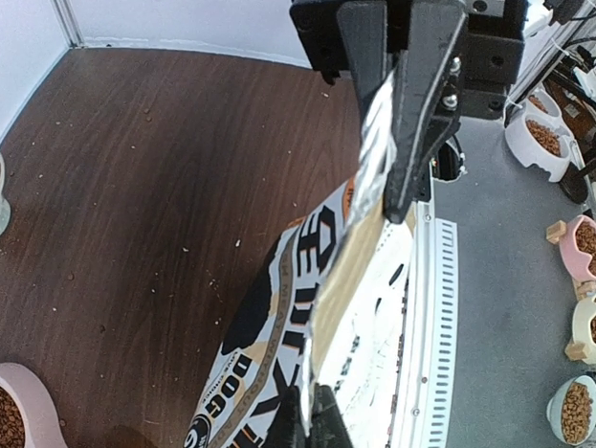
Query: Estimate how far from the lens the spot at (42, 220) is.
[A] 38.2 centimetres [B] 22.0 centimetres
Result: [A]
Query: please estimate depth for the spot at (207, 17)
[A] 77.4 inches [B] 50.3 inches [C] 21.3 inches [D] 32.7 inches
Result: [C]
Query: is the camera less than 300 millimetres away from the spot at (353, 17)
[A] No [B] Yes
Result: [B]
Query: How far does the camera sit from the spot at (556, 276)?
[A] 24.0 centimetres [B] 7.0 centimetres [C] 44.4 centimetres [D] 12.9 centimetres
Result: [C]
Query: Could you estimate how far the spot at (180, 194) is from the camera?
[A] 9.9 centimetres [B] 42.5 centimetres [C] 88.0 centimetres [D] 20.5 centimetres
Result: [B]
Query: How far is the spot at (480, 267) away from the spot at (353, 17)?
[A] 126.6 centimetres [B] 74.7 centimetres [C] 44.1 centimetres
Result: [C]
